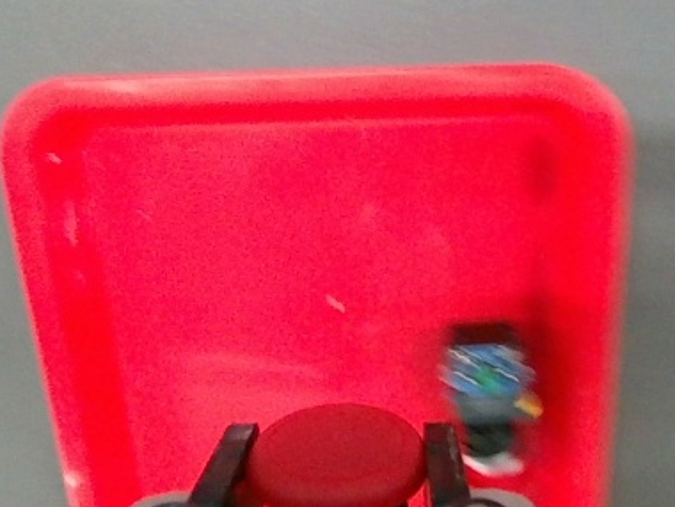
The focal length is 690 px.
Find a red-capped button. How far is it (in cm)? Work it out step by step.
Pixel: (331, 463)
Edges: (249, 463), (423, 463)
Size in the image = 423 − 249 = 174 px
True size ≈ 3.5 cm
Depth = focal length × true size / size in the image = 690 × 3.5 / 174 = 13.9 cm
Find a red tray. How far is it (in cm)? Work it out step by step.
Pixel: (251, 246)
Edges: (33, 311), (621, 295)
Size in the image = √((621 − 33)² + (311 − 295)²) = 588 px
True size ≈ 26.5 cm
Depth = focal length × true size / size in the image = 690 × 26.5 / 588 = 31.1 cm
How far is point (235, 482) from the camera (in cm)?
13.5
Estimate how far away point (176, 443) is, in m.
0.363
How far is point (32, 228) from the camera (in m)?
0.304
